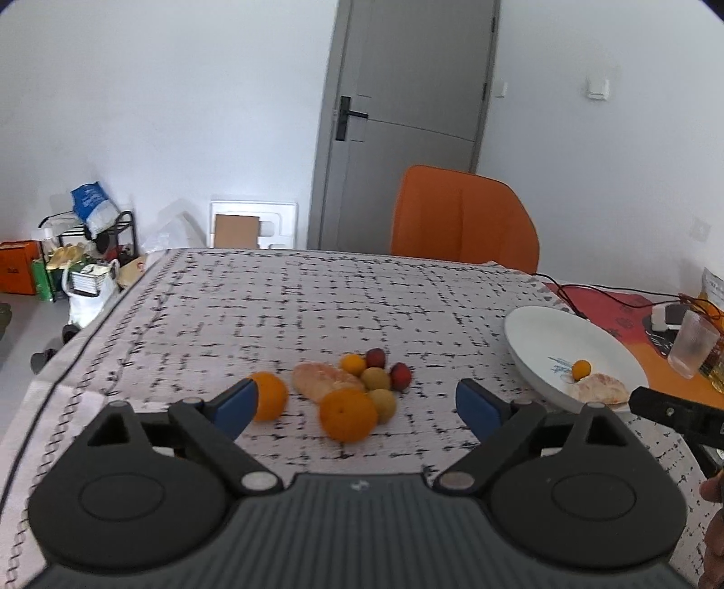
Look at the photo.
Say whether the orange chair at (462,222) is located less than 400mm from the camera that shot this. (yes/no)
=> no
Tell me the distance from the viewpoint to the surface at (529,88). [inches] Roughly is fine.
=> about 46in
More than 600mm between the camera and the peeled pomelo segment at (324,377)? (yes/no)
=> no
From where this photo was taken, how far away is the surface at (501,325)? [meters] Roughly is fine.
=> about 0.42m
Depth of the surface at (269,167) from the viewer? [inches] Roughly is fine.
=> about 61in
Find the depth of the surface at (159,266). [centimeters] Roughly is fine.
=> about 44cm
